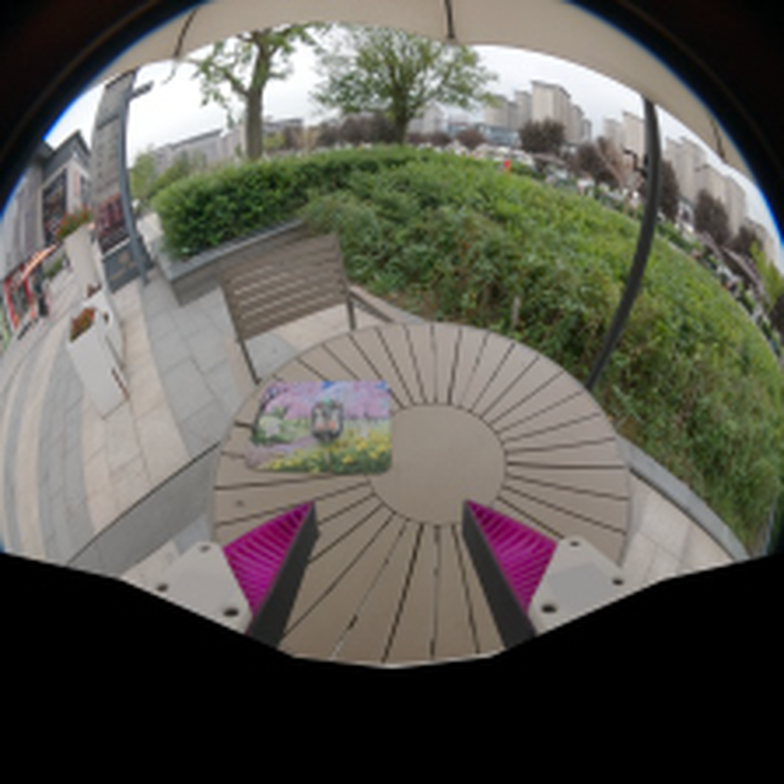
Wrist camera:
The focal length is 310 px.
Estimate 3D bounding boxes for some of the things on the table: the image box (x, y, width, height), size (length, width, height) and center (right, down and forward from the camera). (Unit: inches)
colorful floral placemat: [245, 382, 147, 94], [10.5, 7.9, 0.9], [-5.4, 2.2, 22.4] in

